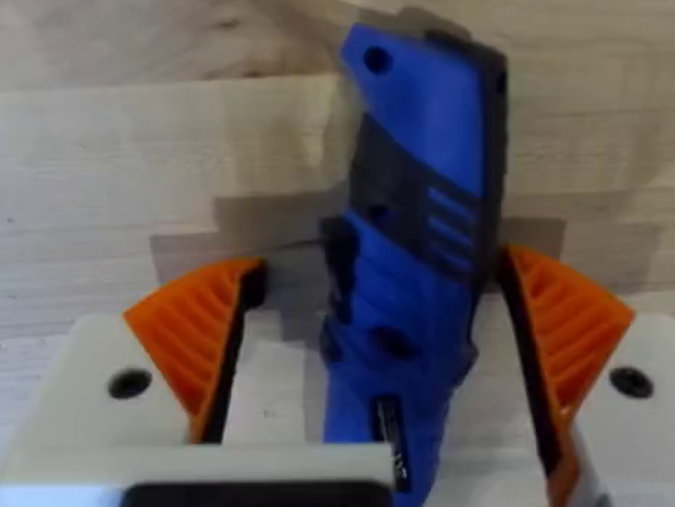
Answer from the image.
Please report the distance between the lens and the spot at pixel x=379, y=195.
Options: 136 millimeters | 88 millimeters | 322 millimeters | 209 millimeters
136 millimeters
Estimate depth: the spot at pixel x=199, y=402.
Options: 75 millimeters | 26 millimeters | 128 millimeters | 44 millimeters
128 millimeters
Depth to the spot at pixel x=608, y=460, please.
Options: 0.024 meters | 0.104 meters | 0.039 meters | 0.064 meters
0.104 meters
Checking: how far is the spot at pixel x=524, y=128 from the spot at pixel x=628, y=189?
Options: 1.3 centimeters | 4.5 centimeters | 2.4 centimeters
4.5 centimeters
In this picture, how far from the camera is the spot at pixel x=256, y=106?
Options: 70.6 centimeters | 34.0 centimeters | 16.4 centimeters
16.4 centimeters
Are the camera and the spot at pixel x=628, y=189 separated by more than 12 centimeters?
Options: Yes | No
Yes
